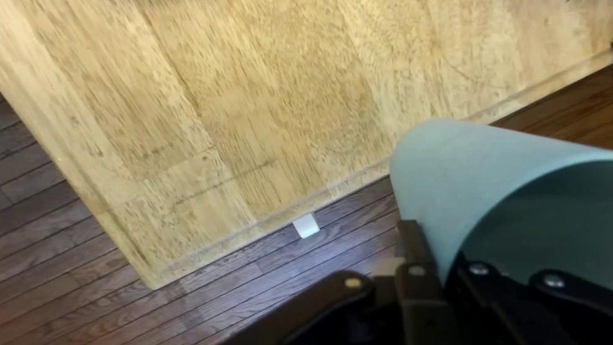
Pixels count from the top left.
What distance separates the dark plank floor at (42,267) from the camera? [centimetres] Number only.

136.2

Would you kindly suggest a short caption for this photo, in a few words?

Gripper with cup beside wooden tabletop

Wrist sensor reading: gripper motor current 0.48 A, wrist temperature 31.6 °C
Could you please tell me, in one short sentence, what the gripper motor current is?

The gripper motor current is 0.48 A.

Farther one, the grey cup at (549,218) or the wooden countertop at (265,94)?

wooden countertop

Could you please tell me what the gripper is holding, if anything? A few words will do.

A pale blue-grey cup

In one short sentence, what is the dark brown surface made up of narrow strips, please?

It is a wooden plank floor.

